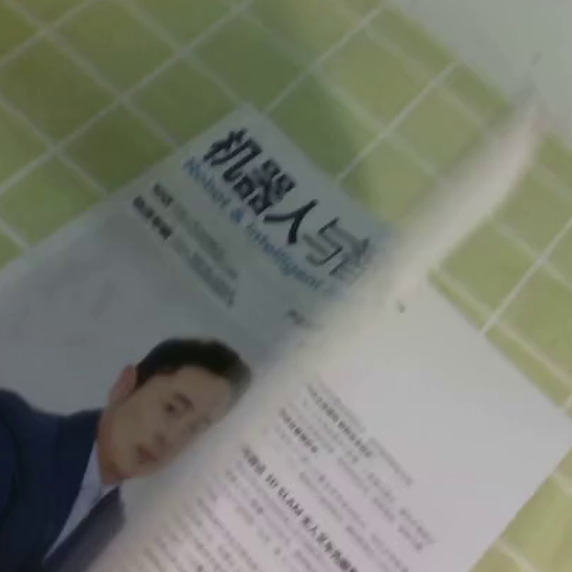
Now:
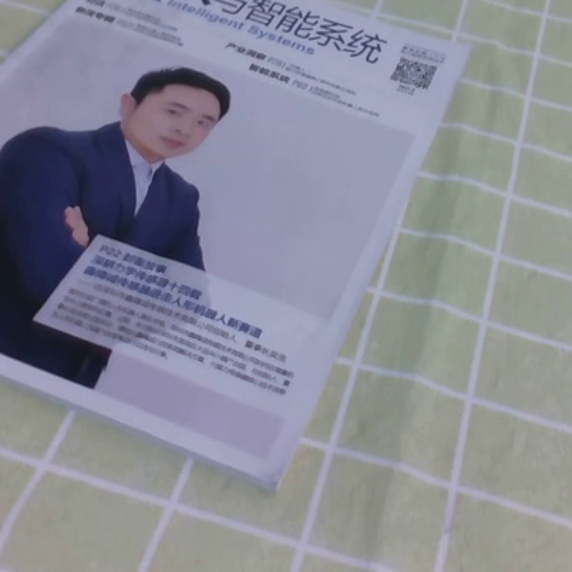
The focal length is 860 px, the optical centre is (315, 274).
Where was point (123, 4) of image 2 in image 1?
[191, 212]
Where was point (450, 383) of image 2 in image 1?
out of view
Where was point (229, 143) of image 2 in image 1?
[223, 481]
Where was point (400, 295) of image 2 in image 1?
out of view
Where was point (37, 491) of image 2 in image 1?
out of view
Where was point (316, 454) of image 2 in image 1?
out of view
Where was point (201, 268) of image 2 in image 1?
out of view
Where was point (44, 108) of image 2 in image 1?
[30, 352]
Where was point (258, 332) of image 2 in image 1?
out of view
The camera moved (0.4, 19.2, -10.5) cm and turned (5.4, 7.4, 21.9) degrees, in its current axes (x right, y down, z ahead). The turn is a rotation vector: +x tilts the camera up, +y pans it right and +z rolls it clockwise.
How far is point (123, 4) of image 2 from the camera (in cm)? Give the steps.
Same point in image 1: (191, 212)
Lens distortion: small
Without the rotation = (191, 212) rotated by (-5.4, -7.4, -21.9) degrees = (78, 364)
Parallax in y = 364 − 4 = 360 px
Pixels from centre = 364 − 274 = 90 px
Depth = (focal length × move down − pixels from centre × move ahead) ÷ parallax = (860 × 19.2 − 90 × (-10.5)) ÷ 360 = (16512 − (-945)) ÷ 360 = 17457 ÷ 360 = 48.5 cm
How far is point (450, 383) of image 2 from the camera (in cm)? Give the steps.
Same point in image 1: out of view, so can't triangulate
Depth ≈ 35.6 cm
